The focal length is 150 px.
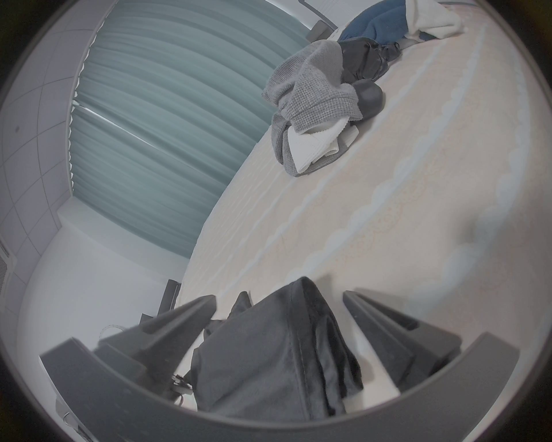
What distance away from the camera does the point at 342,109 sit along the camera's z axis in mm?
122

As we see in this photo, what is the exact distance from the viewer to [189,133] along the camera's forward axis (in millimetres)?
1146

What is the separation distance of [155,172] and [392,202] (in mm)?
1934

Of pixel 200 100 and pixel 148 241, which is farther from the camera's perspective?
pixel 148 241

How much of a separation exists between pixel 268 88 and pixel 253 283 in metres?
0.319

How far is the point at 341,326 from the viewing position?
0.277ft

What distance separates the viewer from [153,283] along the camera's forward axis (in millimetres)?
1837

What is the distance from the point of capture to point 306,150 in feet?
0.590

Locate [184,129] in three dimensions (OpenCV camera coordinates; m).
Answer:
(-0.846, -0.853, 1.108)

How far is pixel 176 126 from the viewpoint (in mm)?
1073

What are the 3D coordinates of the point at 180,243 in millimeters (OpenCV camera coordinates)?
(-1452, 336, 2036)

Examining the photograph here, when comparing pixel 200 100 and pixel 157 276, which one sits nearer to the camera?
pixel 200 100

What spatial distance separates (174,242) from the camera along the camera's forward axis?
2.000 m

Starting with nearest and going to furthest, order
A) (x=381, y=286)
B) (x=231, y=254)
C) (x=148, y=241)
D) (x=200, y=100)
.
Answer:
(x=381, y=286)
(x=231, y=254)
(x=200, y=100)
(x=148, y=241)

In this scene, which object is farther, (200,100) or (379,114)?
(200,100)

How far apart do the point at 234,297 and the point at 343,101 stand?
302 mm

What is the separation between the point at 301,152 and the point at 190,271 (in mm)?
912

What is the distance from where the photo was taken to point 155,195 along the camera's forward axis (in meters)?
1.490

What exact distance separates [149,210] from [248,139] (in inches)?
62.39

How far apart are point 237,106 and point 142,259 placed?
95.47 inches

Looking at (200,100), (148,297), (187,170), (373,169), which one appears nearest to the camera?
(373,169)

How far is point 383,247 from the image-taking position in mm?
88

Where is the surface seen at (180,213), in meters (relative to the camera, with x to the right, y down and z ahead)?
(-1.209, -0.096, 1.704)
